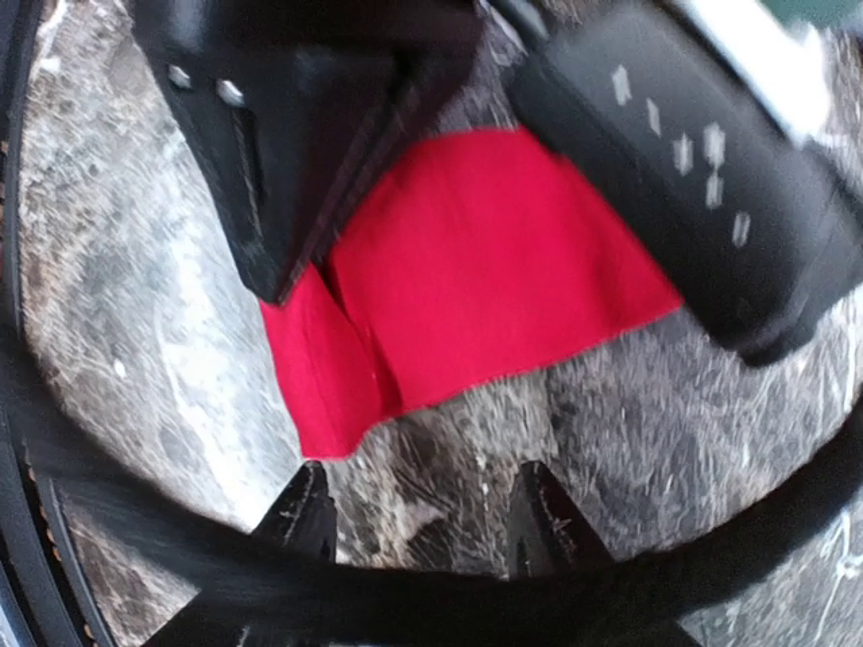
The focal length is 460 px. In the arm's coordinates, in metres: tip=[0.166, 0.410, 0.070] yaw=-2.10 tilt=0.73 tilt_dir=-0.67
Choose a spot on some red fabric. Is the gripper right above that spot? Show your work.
Red fabric: pixel (483, 266)
Where the gripper would land: (400, 445)
Error right in the picture ≈ 0.024 m
Error up in the picture ≈ 0.054 m
Picture right, in the arm's axes = (cos(yaw), sin(yaw)) = (cos(-2.10), sin(-2.10)) = (-0.505, -0.863)
Picture up, in the arm's axes = (-sin(yaw), cos(yaw)) = (0.863, -0.505)
Move = error right × picture right + error up × picture up = 0.024 × (-0.505, -0.863) + 0.054 × (0.863, -0.505) = (0.034, -0.048) m
Target = tip + move = (0.166, 0.410) + (0.034, -0.048) = (0.200, 0.362) m
Distance to move = √(0.034² + (-0.048)²) = 0.059 m
Lined up (within 0.02 m)? 0.059 ≥ 0.02, so no
